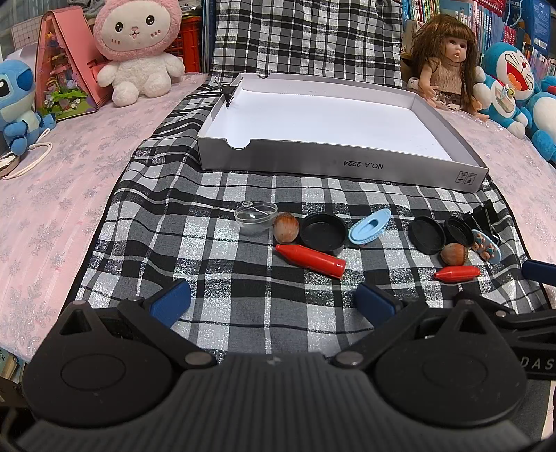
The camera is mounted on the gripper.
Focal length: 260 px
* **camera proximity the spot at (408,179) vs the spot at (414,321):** spot at (414,321)
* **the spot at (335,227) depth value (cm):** 18
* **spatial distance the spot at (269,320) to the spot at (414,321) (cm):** 9
